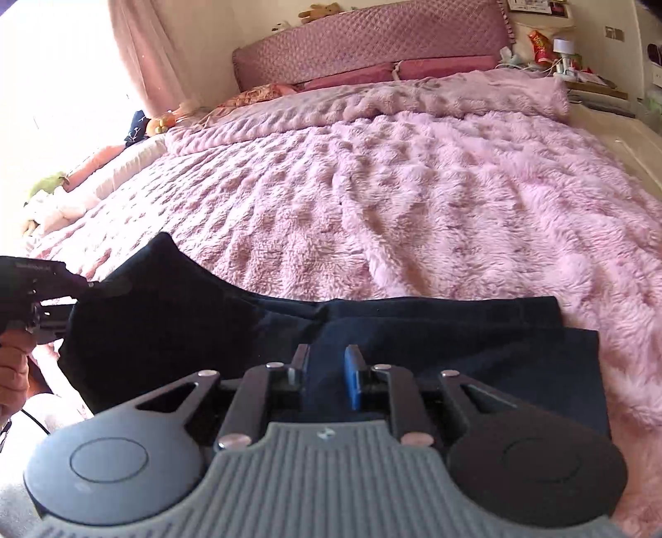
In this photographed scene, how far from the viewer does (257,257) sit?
1.377ft

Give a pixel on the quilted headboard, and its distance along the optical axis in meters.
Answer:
(372,42), 1.548 meters

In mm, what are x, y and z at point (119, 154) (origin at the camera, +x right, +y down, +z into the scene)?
(-1388, -819, 1600)

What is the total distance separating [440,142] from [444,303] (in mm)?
443

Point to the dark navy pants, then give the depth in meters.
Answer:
(232,327), 0.247 meters

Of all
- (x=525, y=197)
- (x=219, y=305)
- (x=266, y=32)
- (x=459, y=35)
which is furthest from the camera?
(x=266, y=32)

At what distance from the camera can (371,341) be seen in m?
0.205

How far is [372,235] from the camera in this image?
35.7 cm

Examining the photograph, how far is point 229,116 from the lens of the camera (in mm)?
1441

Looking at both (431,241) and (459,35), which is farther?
(459,35)

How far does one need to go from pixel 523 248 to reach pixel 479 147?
0.820ft

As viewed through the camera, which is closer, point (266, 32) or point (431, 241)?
point (431, 241)

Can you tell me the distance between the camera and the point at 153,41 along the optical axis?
1.274 metres

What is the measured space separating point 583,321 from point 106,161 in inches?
87.99

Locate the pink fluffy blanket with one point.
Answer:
(414, 199)

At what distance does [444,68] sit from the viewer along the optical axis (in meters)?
1.297

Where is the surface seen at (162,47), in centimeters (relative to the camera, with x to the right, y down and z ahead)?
(-105.2, -145.9, 134.5)

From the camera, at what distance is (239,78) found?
2034 millimetres

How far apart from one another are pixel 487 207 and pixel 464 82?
810mm

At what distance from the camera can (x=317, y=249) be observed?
38.2cm
